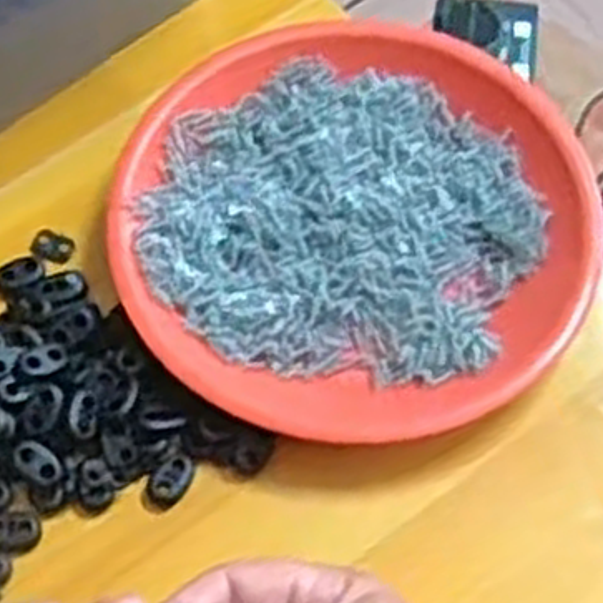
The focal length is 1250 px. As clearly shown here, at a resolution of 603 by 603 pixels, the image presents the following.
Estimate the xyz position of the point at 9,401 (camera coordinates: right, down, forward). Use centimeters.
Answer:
(-11.3, 3.9, 47.7)

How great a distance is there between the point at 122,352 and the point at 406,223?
128 millimetres

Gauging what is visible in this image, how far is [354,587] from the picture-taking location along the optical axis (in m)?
0.40

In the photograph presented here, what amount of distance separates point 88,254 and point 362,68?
0.14m

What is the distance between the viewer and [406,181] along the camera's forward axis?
528 mm

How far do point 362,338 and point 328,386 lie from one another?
26 millimetres

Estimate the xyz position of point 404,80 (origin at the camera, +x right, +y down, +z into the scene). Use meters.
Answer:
(0.045, -0.096, 0.547)

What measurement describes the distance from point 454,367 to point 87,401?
144 millimetres

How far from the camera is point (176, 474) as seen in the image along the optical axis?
477 mm

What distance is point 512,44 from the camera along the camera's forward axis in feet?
2.86

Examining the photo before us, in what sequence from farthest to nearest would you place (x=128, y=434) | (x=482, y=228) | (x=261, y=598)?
1. (x=482, y=228)
2. (x=128, y=434)
3. (x=261, y=598)

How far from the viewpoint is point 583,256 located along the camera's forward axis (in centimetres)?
50.5

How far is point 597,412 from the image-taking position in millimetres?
492

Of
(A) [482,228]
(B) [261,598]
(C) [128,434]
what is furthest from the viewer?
(A) [482,228]

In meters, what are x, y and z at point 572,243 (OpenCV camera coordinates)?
(0.110, -0.023, 0.510)

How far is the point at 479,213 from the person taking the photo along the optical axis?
52.4 centimetres

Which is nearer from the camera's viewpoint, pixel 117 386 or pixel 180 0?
pixel 117 386

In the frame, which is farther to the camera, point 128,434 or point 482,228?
point 482,228

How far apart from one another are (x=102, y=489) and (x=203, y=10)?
0.26 m

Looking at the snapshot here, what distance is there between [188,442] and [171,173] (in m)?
0.12

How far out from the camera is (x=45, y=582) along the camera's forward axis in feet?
1.49

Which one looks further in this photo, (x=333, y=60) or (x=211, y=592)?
(x=333, y=60)

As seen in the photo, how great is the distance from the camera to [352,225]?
51.7cm
